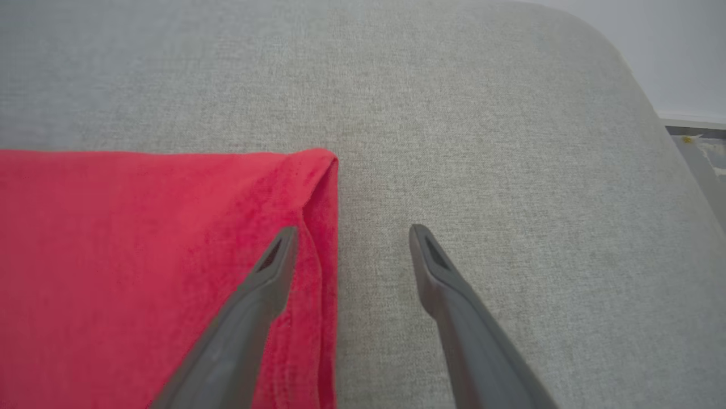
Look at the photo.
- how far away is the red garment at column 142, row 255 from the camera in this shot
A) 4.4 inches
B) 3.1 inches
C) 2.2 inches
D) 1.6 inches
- A) 4.4 inches
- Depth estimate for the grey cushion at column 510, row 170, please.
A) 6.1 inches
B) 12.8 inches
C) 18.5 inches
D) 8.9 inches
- A) 6.1 inches
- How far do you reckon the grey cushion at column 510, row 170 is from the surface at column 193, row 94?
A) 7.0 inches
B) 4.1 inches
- A) 7.0 inches
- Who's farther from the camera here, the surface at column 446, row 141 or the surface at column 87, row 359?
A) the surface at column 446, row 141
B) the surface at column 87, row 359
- A) the surface at column 446, row 141
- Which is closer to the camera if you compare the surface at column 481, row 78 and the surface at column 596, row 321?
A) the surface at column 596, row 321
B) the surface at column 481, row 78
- A) the surface at column 596, row 321
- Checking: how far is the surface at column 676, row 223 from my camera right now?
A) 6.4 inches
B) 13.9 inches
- A) 6.4 inches
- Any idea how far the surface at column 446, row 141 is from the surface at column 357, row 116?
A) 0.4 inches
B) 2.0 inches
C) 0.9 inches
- B) 2.0 inches
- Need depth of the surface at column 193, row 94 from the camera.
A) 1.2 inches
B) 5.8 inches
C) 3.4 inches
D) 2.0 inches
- B) 5.8 inches
